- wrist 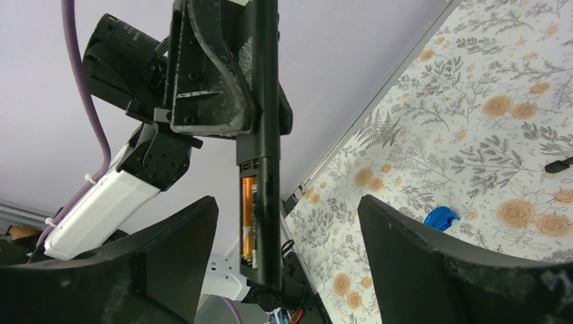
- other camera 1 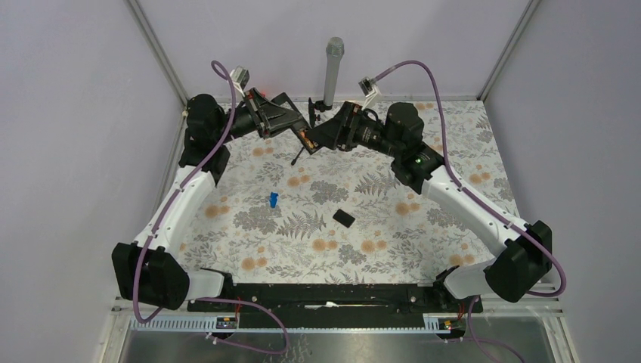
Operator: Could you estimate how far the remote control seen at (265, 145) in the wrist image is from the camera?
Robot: I'd estimate 0.141 m.
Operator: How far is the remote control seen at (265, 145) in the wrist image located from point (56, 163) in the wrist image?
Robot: It's about 0.708 m.
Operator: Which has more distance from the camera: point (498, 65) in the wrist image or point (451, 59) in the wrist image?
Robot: Point (451, 59) in the wrist image is farther.
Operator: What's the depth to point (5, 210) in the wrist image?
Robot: About 0.641 m.
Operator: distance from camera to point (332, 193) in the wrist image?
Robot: 0.676 m, roughly.
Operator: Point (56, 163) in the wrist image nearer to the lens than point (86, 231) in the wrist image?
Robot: No.
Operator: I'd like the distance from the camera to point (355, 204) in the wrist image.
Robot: Close to 0.604 m.
